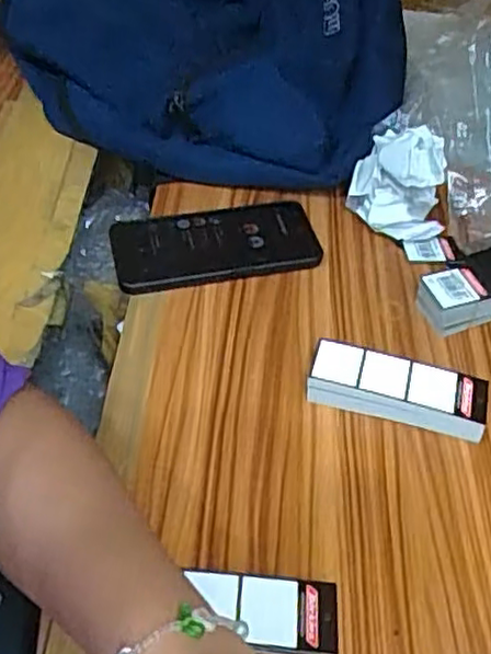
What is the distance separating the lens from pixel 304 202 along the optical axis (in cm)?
65.1

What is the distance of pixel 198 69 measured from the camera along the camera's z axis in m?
0.675

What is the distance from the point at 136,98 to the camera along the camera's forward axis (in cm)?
70.2

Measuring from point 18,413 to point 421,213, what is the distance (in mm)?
393

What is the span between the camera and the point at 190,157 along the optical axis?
0.652m

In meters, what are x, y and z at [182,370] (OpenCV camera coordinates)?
(-0.047, 0.032, 0.522)

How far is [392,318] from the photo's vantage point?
0.571m

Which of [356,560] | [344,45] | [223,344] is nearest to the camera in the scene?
[356,560]

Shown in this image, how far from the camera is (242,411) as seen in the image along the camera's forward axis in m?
0.498

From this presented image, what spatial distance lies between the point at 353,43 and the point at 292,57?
0.231 feet

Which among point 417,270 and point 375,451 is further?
point 417,270

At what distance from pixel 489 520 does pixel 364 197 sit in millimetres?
286

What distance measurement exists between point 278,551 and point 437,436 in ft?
0.460

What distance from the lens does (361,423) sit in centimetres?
49.6

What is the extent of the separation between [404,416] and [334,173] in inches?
9.83

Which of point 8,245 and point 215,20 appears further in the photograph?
point 215,20

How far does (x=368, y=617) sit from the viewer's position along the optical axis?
1.350 ft

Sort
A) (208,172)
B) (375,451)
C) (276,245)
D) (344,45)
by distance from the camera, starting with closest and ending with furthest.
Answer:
(375,451) < (276,245) < (208,172) < (344,45)

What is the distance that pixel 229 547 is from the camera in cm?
43.3

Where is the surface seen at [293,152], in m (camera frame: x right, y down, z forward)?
(0.044, -0.160, 0.638)

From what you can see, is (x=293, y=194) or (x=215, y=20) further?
(x=215, y=20)

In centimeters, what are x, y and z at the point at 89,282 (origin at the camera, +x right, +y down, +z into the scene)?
(-13.3, -3.8, 59.6)

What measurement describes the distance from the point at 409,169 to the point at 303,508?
286 mm
